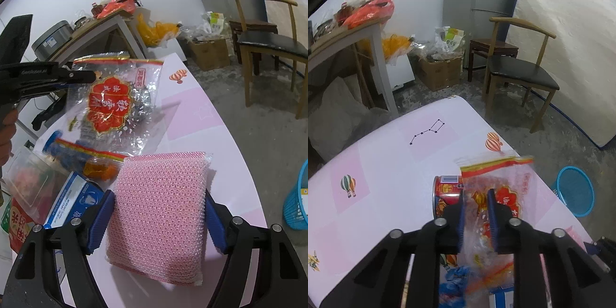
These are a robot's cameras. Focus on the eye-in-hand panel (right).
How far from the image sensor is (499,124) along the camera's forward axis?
98.4cm

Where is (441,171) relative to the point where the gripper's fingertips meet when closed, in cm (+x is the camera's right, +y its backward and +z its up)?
(-4.5, -10.9, 1.2)

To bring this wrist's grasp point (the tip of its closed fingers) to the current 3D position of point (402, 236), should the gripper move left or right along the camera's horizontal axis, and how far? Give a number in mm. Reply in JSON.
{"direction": "left", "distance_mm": 44}

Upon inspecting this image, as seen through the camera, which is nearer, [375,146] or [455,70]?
[375,146]

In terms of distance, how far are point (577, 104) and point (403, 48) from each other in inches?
66.74

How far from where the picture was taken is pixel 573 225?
0.181 meters

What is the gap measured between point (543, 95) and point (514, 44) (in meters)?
0.626

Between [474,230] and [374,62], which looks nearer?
[474,230]

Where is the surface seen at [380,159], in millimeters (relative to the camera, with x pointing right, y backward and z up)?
(-156, -247, -8)

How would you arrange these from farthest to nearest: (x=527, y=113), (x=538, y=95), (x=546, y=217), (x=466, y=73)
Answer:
(x=466, y=73) → (x=538, y=95) → (x=527, y=113) → (x=546, y=217)

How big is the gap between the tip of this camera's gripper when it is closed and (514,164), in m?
0.051

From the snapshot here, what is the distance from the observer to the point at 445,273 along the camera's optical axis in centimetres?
14.4

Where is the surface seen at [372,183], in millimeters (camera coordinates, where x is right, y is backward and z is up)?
(-159, -219, -50)

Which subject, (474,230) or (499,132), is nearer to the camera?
(474,230)

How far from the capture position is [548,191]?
0.730 ft

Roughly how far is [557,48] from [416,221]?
57.97 inches

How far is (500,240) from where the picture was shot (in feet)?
0.213

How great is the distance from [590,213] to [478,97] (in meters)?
1.234

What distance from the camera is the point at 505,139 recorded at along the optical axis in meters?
0.908

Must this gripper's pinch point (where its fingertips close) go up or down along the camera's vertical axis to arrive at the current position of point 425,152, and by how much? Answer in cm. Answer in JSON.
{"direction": "up", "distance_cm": 4.3}

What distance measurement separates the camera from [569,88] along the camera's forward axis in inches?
36.38

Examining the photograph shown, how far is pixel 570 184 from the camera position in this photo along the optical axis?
2.002 ft

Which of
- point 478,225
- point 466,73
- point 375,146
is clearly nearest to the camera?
point 478,225

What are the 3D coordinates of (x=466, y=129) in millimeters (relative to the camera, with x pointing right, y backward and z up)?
(8, -289, 50)

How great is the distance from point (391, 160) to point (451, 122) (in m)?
0.141

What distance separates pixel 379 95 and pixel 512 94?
4.064ft

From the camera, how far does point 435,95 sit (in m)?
1.167
